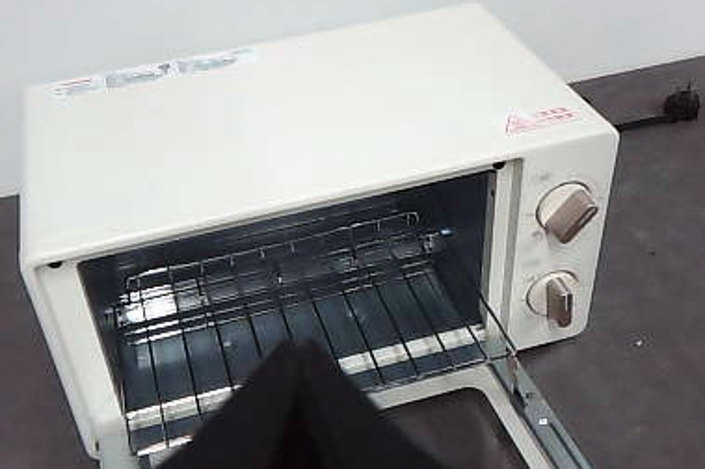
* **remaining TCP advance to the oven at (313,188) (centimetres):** 35
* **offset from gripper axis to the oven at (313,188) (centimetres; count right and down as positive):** 1, 9
